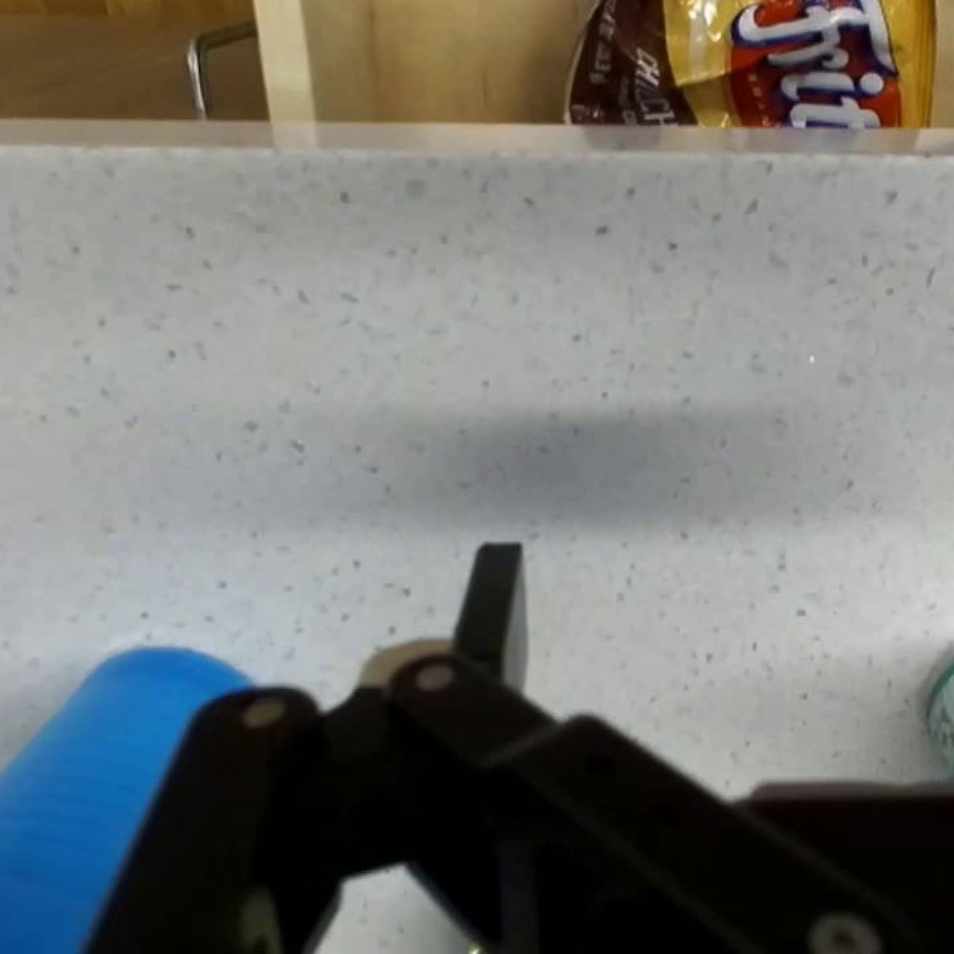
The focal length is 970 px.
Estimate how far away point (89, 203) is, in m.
0.218
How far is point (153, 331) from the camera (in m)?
0.233
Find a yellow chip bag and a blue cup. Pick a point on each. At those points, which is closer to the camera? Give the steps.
Yellow chip bag: at (685, 61), depth ≈ 29.7 cm
Blue cup: at (3, 889), depth ≈ 19.7 cm
Depths: 19.7 < 29.7
Closer to the camera: blue cup
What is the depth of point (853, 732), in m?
0.299
